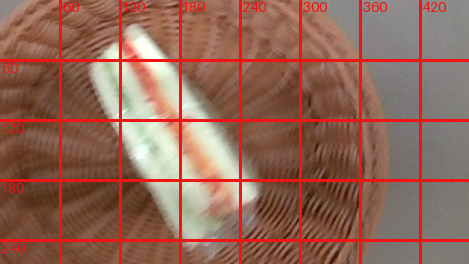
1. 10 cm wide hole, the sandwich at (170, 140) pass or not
Yes
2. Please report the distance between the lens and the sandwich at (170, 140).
Around 33.1 cm.
